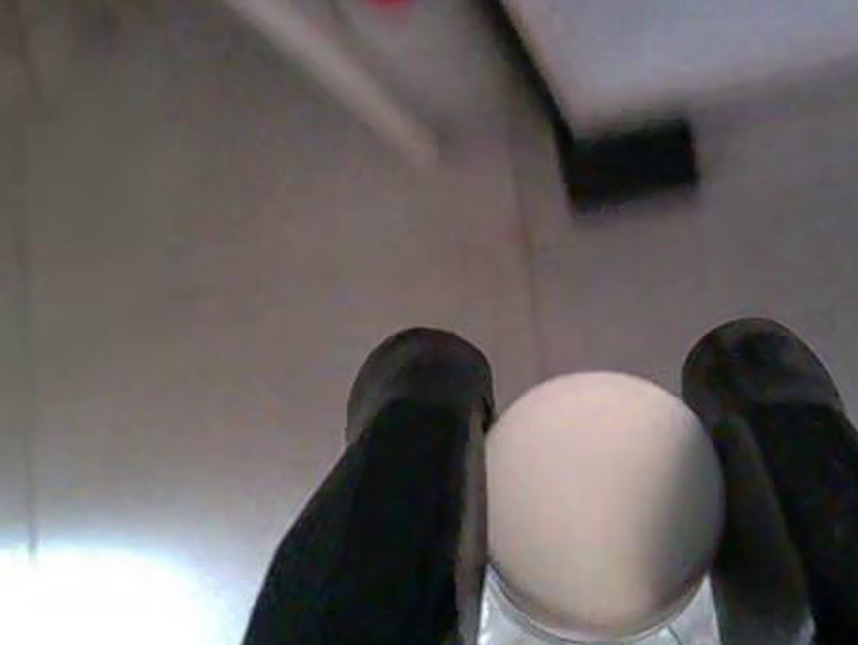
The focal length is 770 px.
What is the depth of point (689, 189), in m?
0.639
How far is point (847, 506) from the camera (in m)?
0.063
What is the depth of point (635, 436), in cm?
8.2
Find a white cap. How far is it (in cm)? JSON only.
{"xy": [603, 470], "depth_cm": 8.0}
